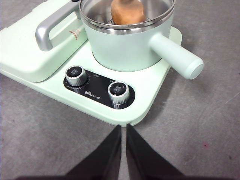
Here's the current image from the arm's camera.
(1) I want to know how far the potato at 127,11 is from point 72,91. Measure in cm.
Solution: 16.1 cm
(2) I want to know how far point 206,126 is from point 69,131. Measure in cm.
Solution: 23.9 cm
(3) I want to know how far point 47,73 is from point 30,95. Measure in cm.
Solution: 9.3 cm
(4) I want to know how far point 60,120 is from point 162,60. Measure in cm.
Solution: 22.3 cm
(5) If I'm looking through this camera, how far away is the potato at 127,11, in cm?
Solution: 27.8 cm
